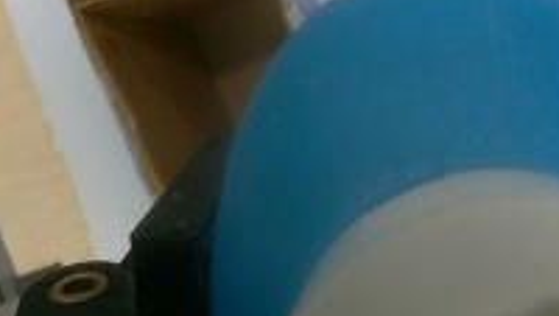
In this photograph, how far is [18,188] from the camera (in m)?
0.53

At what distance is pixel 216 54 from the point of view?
452 millimetres

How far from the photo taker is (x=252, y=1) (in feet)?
1.44

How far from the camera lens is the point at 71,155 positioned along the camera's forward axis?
49.9cm

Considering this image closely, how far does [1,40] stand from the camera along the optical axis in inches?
20.16

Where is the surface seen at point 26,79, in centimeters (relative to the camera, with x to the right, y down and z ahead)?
(-19.8, -6.3, 51.2)

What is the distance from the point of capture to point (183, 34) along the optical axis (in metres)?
0.43

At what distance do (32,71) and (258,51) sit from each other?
18.2 cm

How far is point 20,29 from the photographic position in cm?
49.4

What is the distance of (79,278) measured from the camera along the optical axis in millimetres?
88

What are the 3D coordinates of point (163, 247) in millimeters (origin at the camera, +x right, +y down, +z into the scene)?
(-16, 13, 91)

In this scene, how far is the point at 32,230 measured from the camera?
53.3 centimetres

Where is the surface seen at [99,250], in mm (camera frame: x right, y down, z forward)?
(-139, 72, 506)
